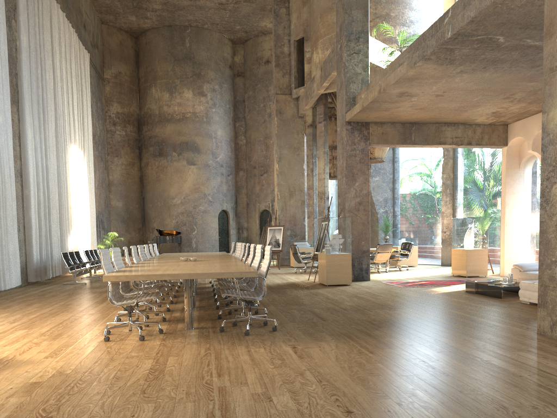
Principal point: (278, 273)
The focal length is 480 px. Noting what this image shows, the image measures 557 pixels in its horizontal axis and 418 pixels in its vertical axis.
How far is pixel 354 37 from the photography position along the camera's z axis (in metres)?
11.3

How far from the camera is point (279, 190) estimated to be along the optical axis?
60.1ft

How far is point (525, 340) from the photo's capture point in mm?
4986

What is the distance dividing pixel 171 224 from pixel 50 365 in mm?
20453

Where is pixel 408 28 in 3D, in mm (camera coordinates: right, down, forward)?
(3906, -7360, 14332)

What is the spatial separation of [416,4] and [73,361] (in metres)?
14.7

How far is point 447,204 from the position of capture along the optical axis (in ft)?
54.5

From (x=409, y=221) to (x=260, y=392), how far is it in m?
33.5

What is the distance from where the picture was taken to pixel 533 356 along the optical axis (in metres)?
4.34

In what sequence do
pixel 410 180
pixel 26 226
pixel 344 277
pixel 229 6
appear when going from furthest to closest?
pixel 410 180
pixel 229 6
pixel 26 226
pixel 344 277

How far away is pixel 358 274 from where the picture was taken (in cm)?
1178

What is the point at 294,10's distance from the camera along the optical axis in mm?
17618

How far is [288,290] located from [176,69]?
17.9m

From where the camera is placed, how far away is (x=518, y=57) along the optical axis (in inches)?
295

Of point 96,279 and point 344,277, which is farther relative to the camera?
point 96,279

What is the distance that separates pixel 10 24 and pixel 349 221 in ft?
149

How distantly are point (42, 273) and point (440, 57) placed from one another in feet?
36.3

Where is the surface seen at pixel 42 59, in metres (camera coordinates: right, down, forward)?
(-6.66, -6.03, 13.48)

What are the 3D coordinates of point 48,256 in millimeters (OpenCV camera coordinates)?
(-6472, -480, 13462)

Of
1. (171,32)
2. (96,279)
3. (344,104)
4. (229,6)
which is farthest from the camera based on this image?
(171,32)

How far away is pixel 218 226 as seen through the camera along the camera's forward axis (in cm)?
2506

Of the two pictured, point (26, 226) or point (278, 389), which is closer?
point (278, 389)
